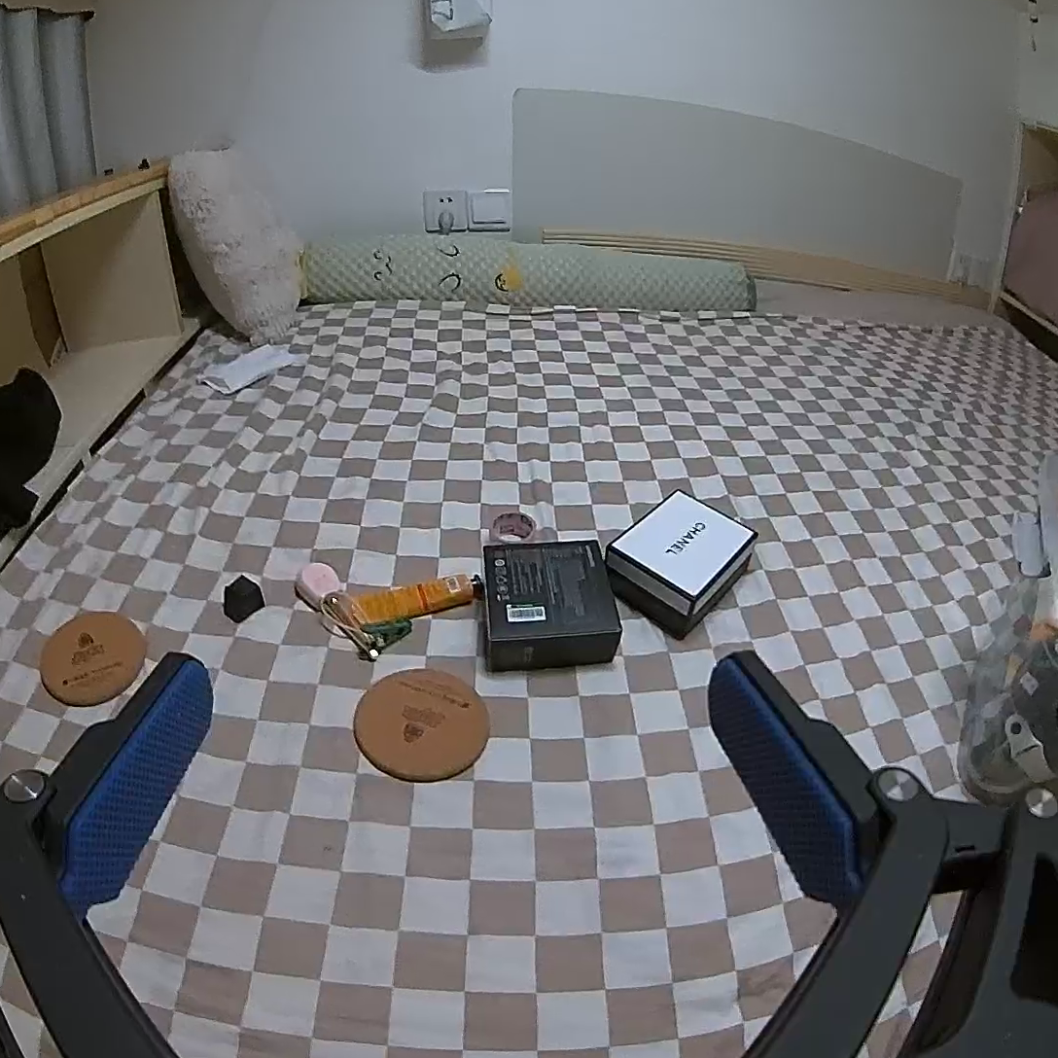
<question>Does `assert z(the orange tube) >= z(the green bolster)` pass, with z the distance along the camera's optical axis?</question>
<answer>no</answer>
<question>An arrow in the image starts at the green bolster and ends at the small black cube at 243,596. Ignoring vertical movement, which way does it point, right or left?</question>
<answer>left</answer>
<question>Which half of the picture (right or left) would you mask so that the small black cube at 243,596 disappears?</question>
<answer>left</answer>
